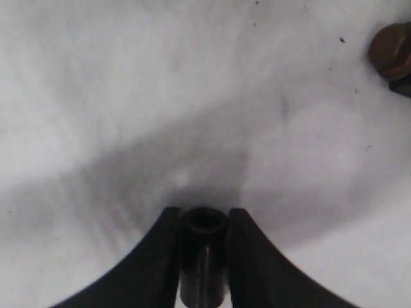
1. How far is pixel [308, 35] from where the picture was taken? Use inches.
around 4.2 in
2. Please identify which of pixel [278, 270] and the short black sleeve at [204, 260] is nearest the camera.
pixel [278, 270]
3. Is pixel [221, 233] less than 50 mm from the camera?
nope
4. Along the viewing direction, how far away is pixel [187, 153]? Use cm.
around 11.2 cm
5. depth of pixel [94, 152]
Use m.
around 0.107 m
